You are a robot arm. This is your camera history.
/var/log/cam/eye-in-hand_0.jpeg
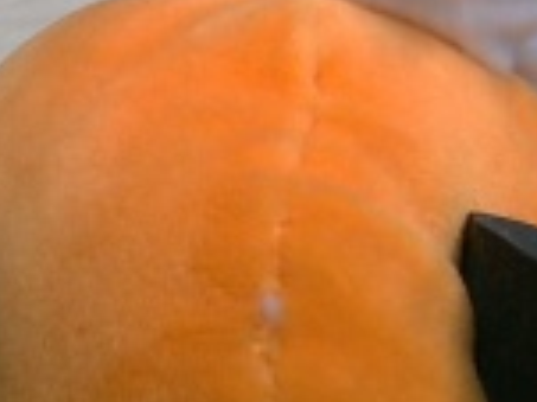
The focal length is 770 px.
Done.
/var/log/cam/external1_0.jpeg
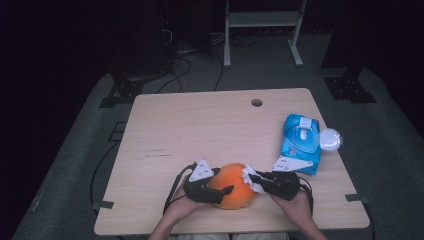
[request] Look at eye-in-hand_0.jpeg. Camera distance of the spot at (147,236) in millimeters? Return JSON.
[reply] {"value_mm": 85}
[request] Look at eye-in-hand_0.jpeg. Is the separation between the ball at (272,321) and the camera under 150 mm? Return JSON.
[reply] {"value": true}
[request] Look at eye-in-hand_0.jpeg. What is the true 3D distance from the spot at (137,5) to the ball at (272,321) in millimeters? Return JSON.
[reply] {"value_mm": 56}
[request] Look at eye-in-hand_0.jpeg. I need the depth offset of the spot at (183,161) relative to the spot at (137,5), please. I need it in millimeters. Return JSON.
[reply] {"value_mm": -25}
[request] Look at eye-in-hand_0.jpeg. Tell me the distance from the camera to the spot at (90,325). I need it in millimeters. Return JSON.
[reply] {"value_mm": 81}
